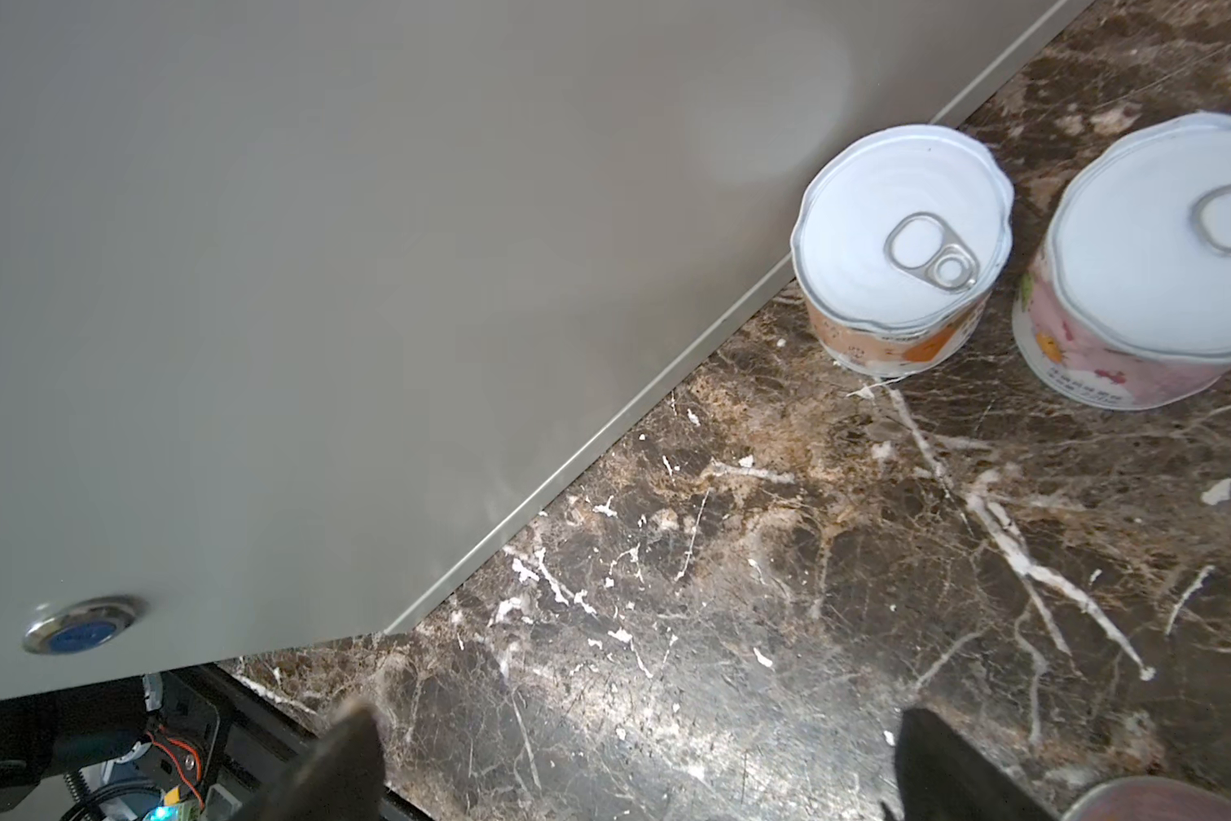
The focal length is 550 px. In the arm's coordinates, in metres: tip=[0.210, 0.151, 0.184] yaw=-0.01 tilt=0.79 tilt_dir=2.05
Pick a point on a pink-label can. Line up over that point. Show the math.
Pink-label can: pixel (1211, 251)
Going straight down, the gripper lands at: (794, 624)
Error right in the picture ≈ 0.138 m
Error up in the picture ≈ 0.112 m
Picture right, in the arm's axes = (cos(yaw), sin(yaw)) = (cos(-0.01), sin(-0.01)) = (1.000, -0.010)
Picture up, in the arm's axes = (-sin(yaw), cos(yaw)) = (0.010, 1.000)
Move = error right · picture right + error up · picture up = 0.138 · (1.000, -0.010) + 0.112 · (0.010, 1.000) = (0.139, 0.111) m
New position = tip + move = (0.210, 0.151) + (0.139, 0.111) = (0.349, 0.262) m
Length of the move = √(0.139² + 0.111²) = 0.178 m
Lined up before the move (within 0.02 m)? 0.178 ≥ 0.02, so no
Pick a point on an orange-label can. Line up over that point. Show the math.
Orange-label can: pixel (903, 242)
Going straight down, the gripper lands at: (794, 624)
Error right in the picture ≈ 0.057 m
Error up in the picture ≈ 0.134 m
Picture right, in the arm's axes = (cos(yaw), sin(yaw)) = (cos(-0.01), sin(-0.01)) = (1.000, -0.010)
Picture up, in the arm's axes = (-sin(yaw), cos(yaw)) = (0.010, 1.000)
Move = error right · picture right + error up · picture up = 0.057 · (1.000, -0.010) + 0.134 · (0.010, 1.000) = (0.058, 0.133) m
New position = tip + move = (0.210, 0.151) + (0.058, 0.133) = (0.268, 0.284) m
Length of the move = √(0.058² + 0.133²) = 0.145 m
Lined up before the move (within 0.02 m)? 0.145 ≥ 0.02, so no
